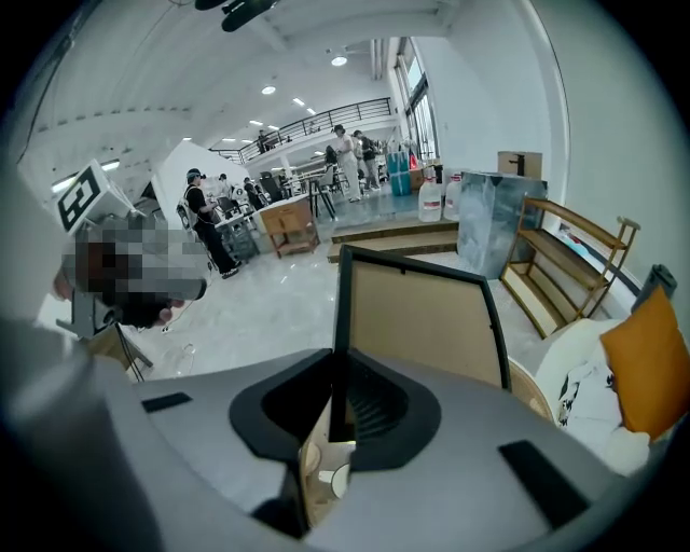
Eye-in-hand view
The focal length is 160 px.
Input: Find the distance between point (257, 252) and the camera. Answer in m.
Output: 2.80
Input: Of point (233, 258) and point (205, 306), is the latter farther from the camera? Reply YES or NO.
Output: NO
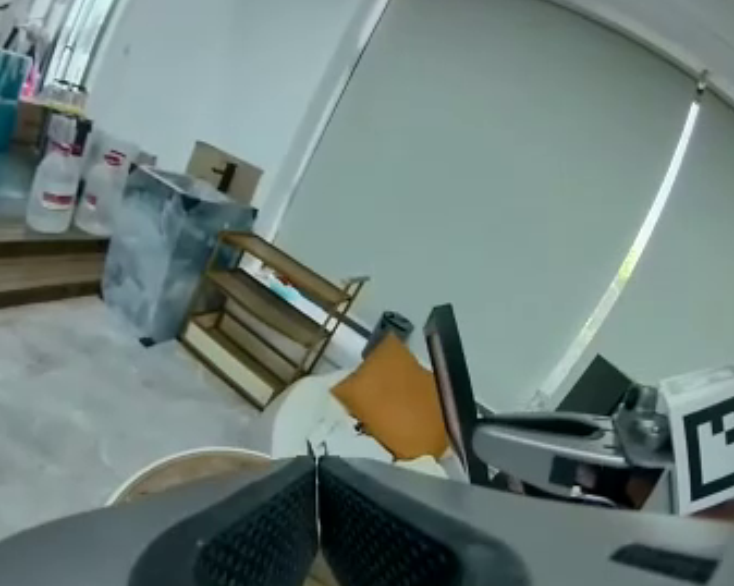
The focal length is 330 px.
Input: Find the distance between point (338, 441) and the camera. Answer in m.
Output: 1.25
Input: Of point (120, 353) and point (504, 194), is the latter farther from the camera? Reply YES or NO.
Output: YES
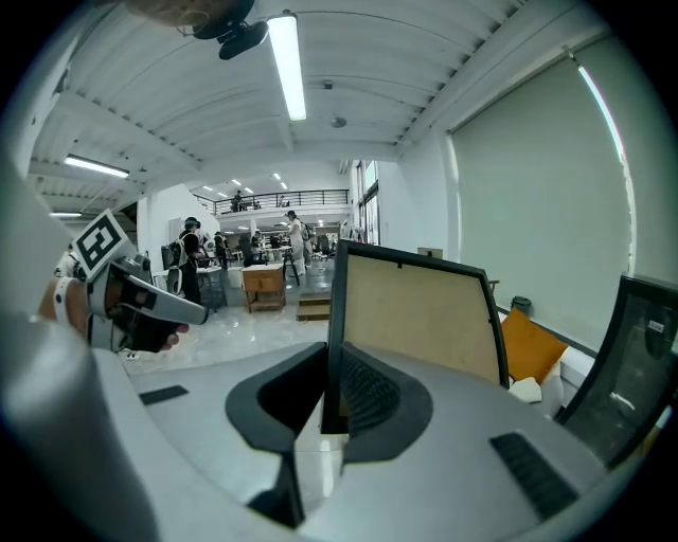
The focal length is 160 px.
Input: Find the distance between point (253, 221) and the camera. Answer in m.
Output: 4.71
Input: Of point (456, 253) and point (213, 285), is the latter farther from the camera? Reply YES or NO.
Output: YES
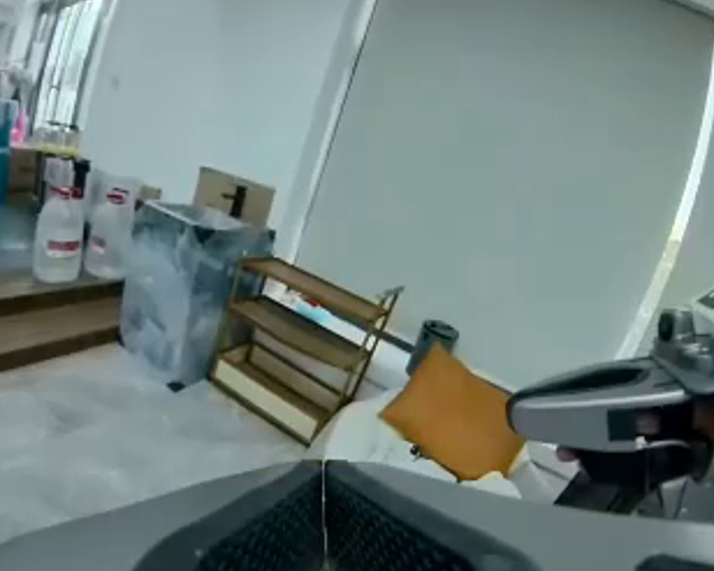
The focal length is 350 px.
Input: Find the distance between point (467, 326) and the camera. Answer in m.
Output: 1.72
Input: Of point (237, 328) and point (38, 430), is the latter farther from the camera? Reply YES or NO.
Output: NO
